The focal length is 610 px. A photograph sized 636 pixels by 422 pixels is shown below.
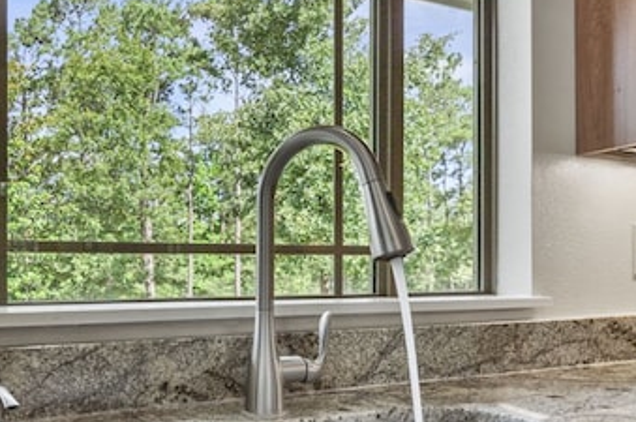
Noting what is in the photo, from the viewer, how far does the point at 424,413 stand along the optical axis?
0.99 metres

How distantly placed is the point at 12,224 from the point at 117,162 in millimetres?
225

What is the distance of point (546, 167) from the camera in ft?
4.80

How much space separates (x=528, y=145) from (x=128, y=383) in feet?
3.31

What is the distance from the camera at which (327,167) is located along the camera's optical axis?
1345 millimetres

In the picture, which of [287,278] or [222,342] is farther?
[287,278]

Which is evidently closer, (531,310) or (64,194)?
(64,194)

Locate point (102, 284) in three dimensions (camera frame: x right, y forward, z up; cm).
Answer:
(-39, 105, -13)

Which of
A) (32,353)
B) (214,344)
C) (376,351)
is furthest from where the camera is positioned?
(376,351)

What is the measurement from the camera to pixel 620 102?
4.77 ft

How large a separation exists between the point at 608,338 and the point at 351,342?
716mm

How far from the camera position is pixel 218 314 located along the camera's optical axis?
0.99 meters

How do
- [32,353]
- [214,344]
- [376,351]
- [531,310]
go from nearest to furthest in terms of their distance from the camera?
[32,353] → [214,344] → [376,351] → [531,310]

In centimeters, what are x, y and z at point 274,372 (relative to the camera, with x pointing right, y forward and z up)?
(-7, 91, -25)

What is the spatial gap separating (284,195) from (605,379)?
73cm

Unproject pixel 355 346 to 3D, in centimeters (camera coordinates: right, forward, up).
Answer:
(6, 113, -25)

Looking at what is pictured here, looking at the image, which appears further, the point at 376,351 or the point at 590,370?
the point at 590,370

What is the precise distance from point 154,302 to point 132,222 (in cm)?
16

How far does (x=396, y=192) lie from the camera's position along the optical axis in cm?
141

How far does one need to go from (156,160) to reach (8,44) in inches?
12.9

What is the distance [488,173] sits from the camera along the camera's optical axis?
4.99 ft

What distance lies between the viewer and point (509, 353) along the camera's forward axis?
135 centimetres

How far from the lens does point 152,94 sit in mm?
1145
